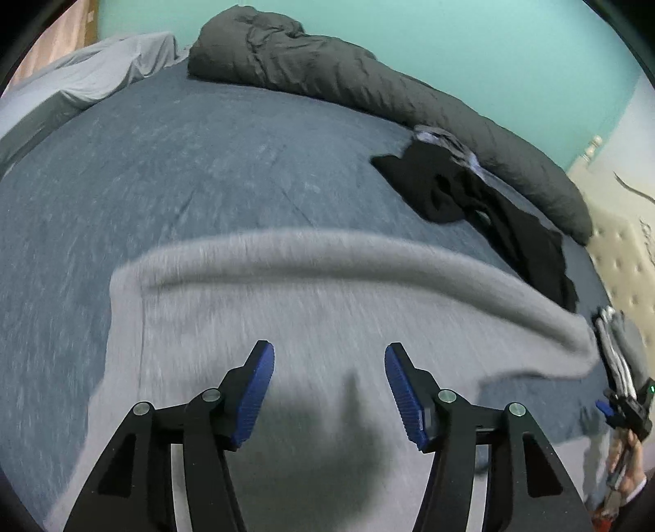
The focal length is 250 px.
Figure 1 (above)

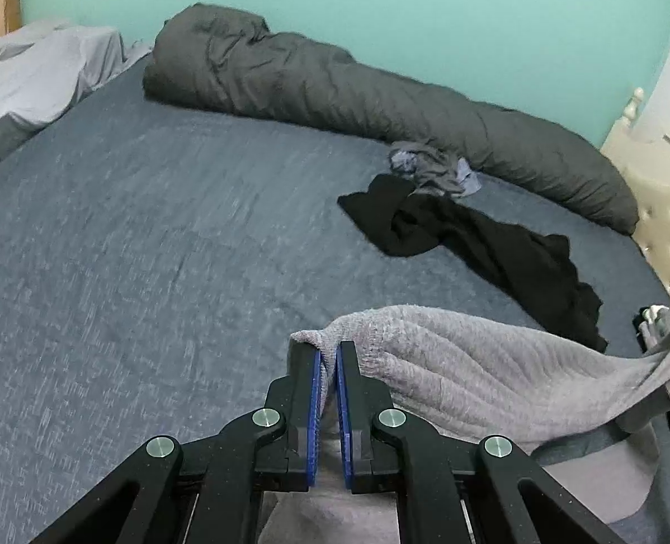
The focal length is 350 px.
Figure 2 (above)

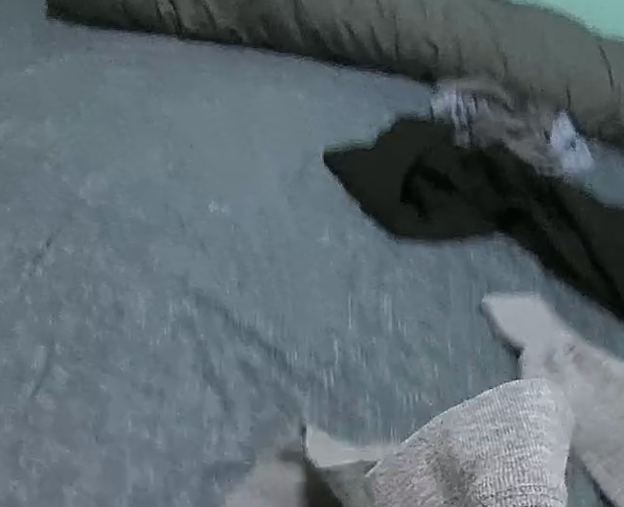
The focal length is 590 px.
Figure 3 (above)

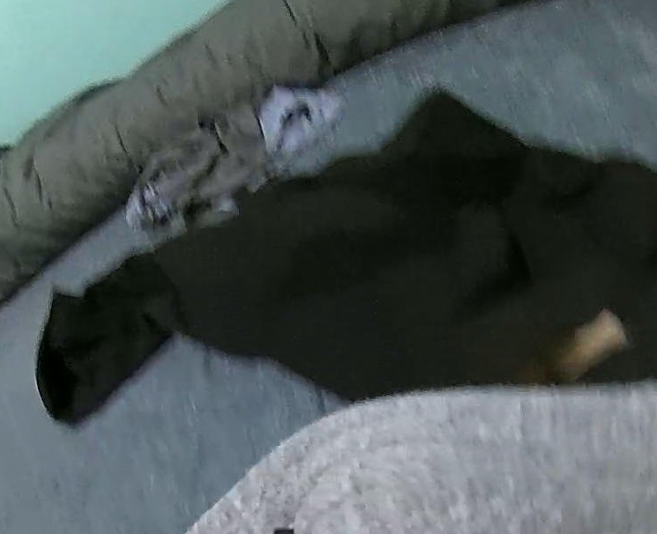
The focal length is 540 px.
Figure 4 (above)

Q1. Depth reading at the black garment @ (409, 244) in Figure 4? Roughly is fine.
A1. The camera sees the black garment @ (409, 244) in Figure 4 at a depth of 345 mm.

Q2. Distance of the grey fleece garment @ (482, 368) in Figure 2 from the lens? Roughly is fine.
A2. The grey fleece garment @ (482, 368) in Figure 2 appears at a camera distance of 158 mm.

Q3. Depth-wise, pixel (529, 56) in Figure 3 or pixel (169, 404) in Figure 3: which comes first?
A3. Of pixel (529, 56) in Figure 3 and pixel (169, 404) in Figure 3, nearest the camera position is pixel (169, 404) in Figure 3.

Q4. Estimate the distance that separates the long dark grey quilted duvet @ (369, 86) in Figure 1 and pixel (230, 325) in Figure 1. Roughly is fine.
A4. The segment joining the long dark grey quilted duvet @ (369, 86) in Figure 1 and pixel (230, 325) in Figure 1 has a length of 650 mm.

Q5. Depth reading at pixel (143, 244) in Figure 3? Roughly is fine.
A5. Relative to the camera, pixel (143, 244) in Figure 3 sits at a depth of 515 mm.

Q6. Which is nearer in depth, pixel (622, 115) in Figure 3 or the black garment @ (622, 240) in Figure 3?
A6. Comparing pixel (622, 115) in Figure 3 with the black garment @ (622, 240) in Figure 3, the nearer to the camera is the black garment @ (622, 240) in Figure 3.

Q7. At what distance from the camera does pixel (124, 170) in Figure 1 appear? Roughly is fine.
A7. The depth of pixel (124, 170) in Figure 1 is 238 mm.

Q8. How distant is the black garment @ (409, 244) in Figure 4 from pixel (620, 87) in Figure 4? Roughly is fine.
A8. A straight line from pixel (620, 87) in Figure 4 to the black garment @ (409, 244) in Figure 4 would be 298 mm long.

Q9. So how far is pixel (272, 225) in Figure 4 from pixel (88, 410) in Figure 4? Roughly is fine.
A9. The distance from pixel (272, 225) in Figure 4 to pixel (88, 410) in Figure 4 is 276 mm.

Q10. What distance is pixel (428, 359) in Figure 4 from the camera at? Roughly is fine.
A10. Measured from the camera, pixel (428, 359) in Figure 4 is 308 mm away.

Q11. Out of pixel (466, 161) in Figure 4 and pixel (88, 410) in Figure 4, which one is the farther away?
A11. Of pixel (466, 161) in Figure 4 and pixel (88, 410) in Figure 4, the one with the larger depth is pixel (88, 410) in Figure 4.

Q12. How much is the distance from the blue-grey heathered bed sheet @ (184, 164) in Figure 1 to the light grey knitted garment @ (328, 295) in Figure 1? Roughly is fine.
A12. The real-world distance between the blue-grey heathered bed sheet @ (184, 164) in Figure 1 and the light grey knitted garment @ (328, 295) in Figure 1 is approximately 268 mm.

